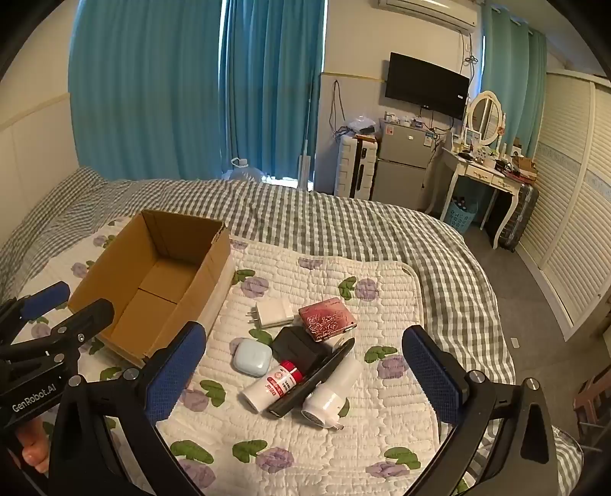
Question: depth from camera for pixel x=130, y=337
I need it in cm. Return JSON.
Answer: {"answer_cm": 28.1}

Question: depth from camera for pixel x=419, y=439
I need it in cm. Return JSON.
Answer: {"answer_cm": 20.0}

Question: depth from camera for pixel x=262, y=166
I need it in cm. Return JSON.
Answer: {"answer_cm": 224.6}

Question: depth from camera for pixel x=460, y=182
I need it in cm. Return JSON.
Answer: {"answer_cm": 174.2}

